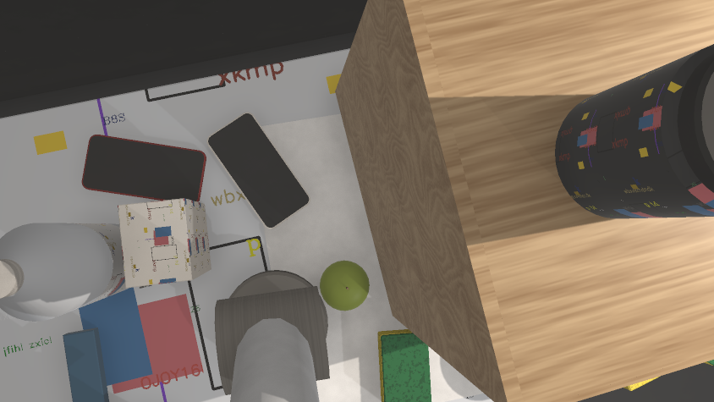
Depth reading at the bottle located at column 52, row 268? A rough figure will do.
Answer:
approximately 504 mm
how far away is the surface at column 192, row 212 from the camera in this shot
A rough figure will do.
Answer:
approximately 669 mm
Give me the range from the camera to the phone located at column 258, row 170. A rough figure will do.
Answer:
approximately 781 mm
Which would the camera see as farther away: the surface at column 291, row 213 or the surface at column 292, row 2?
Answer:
the surface at column 292, row 2
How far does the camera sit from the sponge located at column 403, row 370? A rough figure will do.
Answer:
approximately 765 mm
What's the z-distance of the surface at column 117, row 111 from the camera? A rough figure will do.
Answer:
approximately 773 mm
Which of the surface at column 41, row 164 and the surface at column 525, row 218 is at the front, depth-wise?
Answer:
the surface at column 525, row 218
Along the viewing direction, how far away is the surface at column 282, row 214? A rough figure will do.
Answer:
approximately 782 mm
